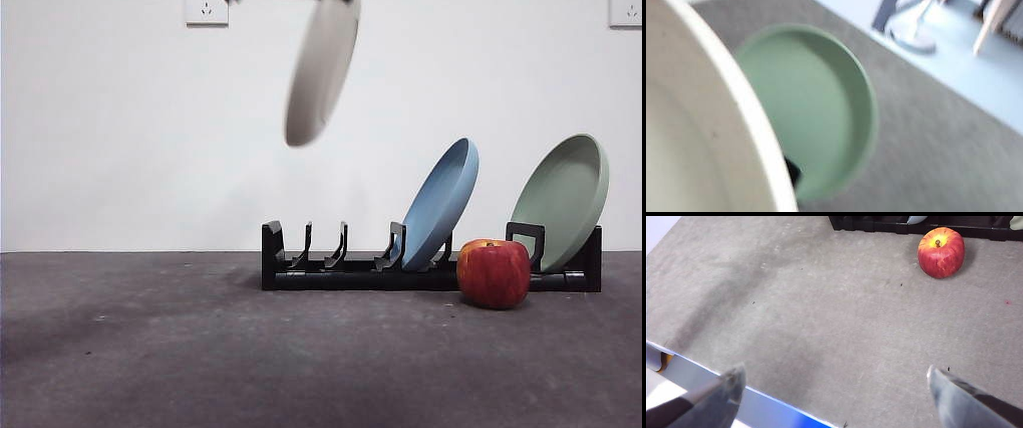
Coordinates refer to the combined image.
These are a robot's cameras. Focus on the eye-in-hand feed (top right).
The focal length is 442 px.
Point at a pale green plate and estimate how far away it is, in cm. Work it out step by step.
Location: (816, 108)
Opposite edges: (783, 26), (849, 177)
Apparent span = sqrt((849 - 783)^2 + (177 - 26)^2) = 165 px
Physical span: about 18.0 cm
Distance from the camera = focal length * physical span / apparent span = 442 * 18.0 / 165 = 48.2 cm
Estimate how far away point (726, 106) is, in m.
0.14
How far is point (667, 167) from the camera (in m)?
0.17
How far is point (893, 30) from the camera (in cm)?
254.4
